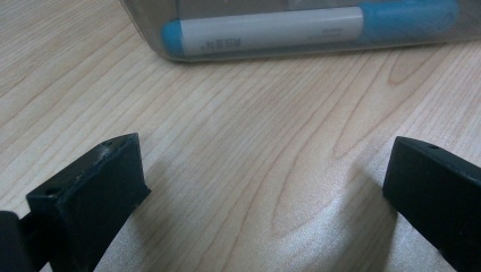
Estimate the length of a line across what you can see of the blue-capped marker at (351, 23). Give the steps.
True size ≈ 13.5 cm
Endpoints: (162, 38), (457, 16)
Size in the image = √((457 - 162)² + (38 - 16)²) = 296 px
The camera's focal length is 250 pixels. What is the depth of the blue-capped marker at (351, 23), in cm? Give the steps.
Depth = focal length · true size / size in the image = 250 · 13.5 / 296 = 11.4 cm
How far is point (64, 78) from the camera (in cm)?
11.9
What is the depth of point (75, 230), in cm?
5.7
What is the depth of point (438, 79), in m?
0.12
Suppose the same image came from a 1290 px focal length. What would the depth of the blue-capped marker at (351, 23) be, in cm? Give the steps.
Depth = focal length · true size / size in the image = 1290 · 13.5 / 296 = 58.8 cm
